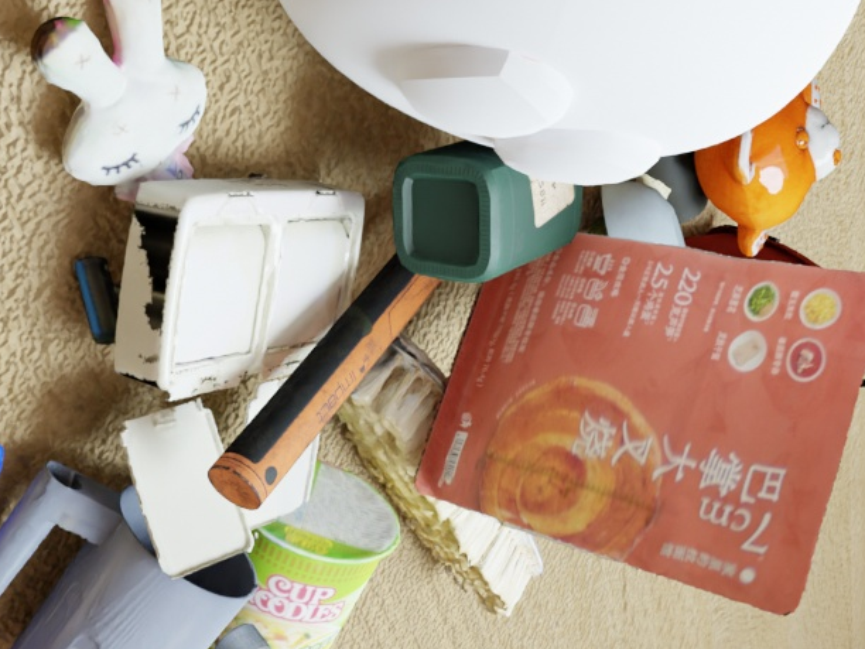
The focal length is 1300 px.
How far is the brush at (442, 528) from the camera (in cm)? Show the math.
Opposite edges: (372, 369), (520, 599)
True span across the line of sight: about 17.0 cm
Span in pixels = sqrt((520 - 372)^2 + (599 - 369)^2) = 274 px
Distance = focal length * true span / span in pixels = 1300 * 17.0 / 274 = 80.7 cm
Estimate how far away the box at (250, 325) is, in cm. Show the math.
Opposite edges: (250, 177), (184, 575)
True span across the line of sight: about 19.8 cm
Span in pixels = sqrt((250 - 184)^2 + (575 - 177)^2) = 403 px
Distance = focal length * true span / span in pixels = 1300 * 19.8 / 403 = 63.9 cm
